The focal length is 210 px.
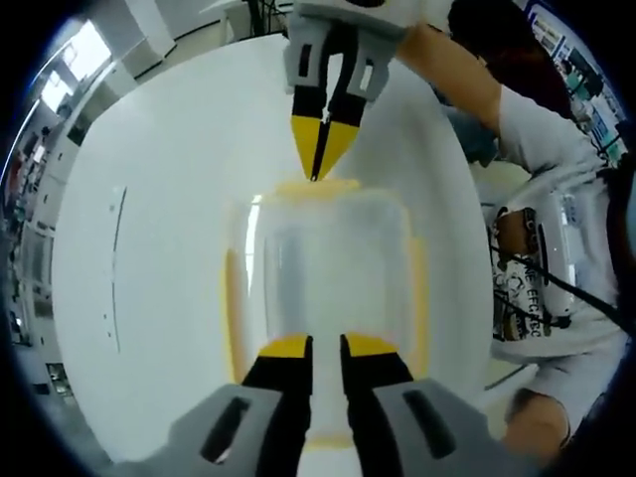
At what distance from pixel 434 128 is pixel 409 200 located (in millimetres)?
136

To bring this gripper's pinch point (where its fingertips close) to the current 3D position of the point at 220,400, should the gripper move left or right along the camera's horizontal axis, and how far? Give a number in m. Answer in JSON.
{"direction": "left", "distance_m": 0.029}

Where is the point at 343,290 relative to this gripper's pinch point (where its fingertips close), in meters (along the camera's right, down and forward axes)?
(0.022, 0.002, 0.077)

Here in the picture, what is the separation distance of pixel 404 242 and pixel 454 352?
145 millimetres

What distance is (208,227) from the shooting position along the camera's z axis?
221 mm

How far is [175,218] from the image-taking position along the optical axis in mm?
225

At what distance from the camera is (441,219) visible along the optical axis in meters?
0.215

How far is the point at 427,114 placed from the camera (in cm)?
25.2

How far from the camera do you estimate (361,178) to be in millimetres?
228

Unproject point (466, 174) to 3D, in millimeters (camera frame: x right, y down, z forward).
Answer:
(195, -86, 228)

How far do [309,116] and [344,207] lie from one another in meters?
0.111

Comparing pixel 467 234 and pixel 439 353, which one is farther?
pixel 467 234

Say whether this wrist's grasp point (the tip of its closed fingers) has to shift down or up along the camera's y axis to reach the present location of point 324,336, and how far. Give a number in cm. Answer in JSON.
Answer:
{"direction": "down", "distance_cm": 4.7}

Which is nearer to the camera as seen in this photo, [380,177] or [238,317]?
[238,317]

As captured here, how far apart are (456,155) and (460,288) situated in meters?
0.180

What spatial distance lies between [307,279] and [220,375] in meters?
0.157

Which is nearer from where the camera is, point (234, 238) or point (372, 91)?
point (372, 91)

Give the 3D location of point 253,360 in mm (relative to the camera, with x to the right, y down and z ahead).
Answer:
(-73, 130, 186)

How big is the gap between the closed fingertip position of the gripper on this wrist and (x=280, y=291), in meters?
0.088

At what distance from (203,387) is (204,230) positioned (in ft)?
0.646

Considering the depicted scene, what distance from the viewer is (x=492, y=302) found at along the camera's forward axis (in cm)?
18.9

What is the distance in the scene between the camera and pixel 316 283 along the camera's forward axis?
20.4cm

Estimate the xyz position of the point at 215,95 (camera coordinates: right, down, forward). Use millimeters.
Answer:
(-195, -256, 278)

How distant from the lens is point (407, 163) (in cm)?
23.2

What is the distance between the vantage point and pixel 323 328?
0.193 metres
